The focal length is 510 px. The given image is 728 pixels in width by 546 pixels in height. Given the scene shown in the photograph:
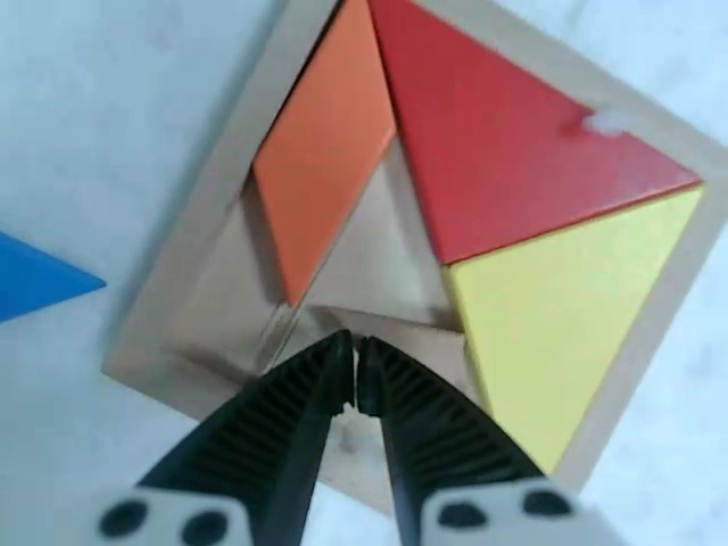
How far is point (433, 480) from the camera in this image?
0.08 m

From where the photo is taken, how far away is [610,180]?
123 millimetres

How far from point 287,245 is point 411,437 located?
0.05 meters

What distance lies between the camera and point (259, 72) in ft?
0.37

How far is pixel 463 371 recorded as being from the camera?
12.9 cm

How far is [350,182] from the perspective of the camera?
0.12m

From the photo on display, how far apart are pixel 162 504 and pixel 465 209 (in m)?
0.09

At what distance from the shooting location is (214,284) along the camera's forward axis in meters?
0.12

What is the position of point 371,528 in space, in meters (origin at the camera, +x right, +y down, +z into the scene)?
(-0.001, 0.066, 0.134)

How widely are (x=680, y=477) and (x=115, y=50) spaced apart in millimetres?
180

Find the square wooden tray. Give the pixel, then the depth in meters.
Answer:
(221, 182), 0.116 meters

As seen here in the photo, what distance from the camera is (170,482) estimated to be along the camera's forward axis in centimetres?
8.0

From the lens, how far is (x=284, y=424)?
9.4cm

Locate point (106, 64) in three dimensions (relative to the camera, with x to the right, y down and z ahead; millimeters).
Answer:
(-61, -47, 116)

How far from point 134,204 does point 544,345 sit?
104mm
